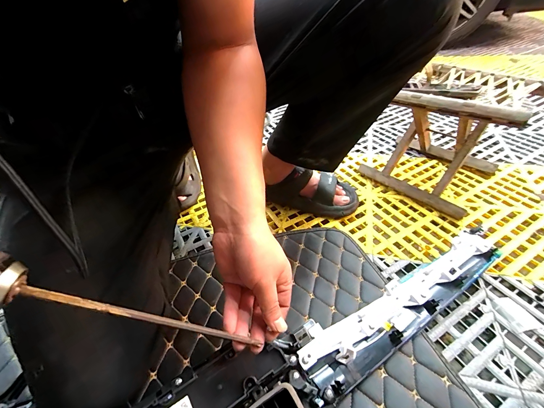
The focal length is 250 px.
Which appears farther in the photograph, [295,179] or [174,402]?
[295,179]

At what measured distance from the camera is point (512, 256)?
50.1 cm

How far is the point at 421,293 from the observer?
41.5cm

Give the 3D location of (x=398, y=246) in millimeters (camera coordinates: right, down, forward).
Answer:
(273, 91, 538)

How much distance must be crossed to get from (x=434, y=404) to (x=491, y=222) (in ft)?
1.426

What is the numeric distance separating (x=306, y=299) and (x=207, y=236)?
279 millimetres

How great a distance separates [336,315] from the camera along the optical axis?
0.426 meters

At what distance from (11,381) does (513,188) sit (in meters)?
1.102

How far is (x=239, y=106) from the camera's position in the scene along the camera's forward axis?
0.966 ft

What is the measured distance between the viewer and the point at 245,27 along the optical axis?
0.959 feet

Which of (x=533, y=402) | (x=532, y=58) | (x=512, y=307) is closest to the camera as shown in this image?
(x=533, y=402)

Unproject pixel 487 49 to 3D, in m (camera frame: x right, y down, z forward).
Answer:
(1.596, -1.140, 1.840)

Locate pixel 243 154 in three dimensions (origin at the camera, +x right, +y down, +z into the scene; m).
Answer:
(-0.033, -0.057, 0.292)

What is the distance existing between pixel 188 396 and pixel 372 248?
414 millimetres

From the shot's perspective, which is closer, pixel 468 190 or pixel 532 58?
pixel 468 190

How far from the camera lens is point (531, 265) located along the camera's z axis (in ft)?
1.565

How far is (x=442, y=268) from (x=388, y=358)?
182 mm

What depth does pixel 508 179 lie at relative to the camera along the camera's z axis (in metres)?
0.662

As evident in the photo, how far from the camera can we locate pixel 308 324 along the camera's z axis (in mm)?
394

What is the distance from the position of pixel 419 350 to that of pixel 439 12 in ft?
1.422

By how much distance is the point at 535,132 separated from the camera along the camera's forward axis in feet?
2.650

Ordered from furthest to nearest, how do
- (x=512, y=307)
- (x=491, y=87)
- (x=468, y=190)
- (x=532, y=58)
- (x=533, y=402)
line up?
(x=532, y=58)
(x=468, y=190)
(x=491, y=87)
(x=512, y=307)
(x=533, y=402)

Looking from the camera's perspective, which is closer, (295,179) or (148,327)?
(148,327)
